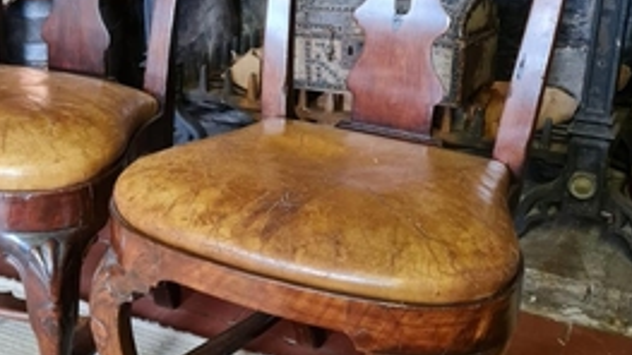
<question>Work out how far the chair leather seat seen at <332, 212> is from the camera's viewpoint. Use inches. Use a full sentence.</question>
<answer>Measured from the camera, the chair leather seat seen at <332, 212> is 56.6 in away.</answer>
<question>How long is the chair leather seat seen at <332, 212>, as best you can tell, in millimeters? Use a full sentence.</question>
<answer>From one end to the other, the chair leather seat seen at <332, 212> is roughly 486 mm.</answer>
